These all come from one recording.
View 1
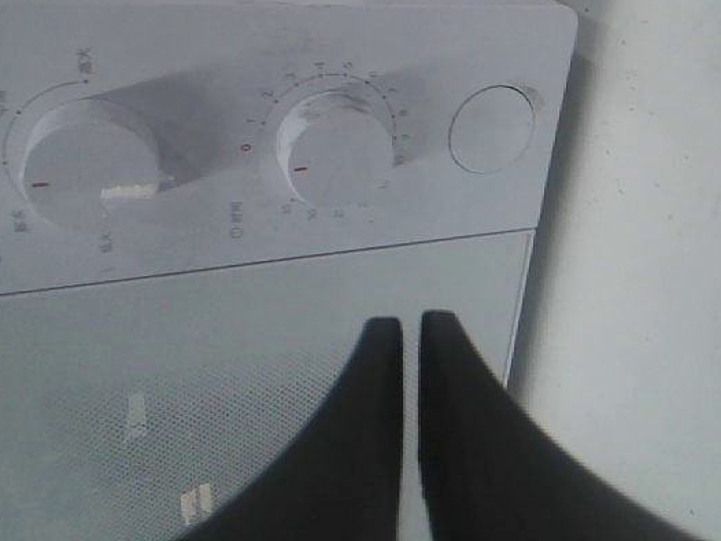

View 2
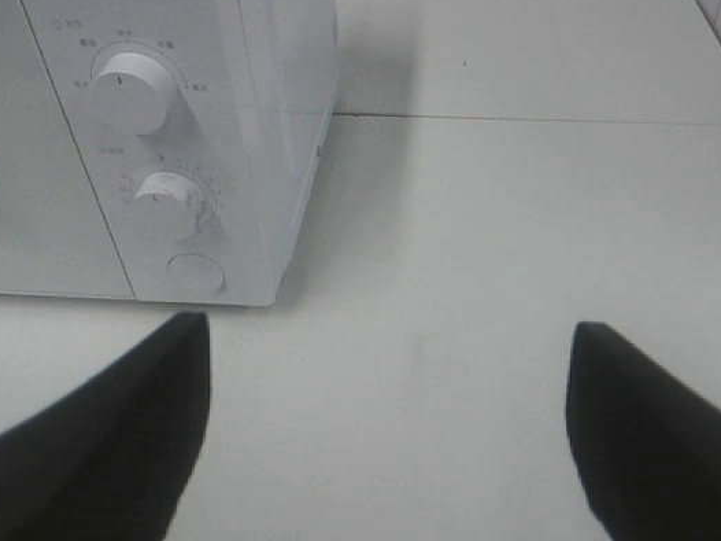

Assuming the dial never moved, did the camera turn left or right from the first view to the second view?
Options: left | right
right
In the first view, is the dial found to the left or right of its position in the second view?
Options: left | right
right
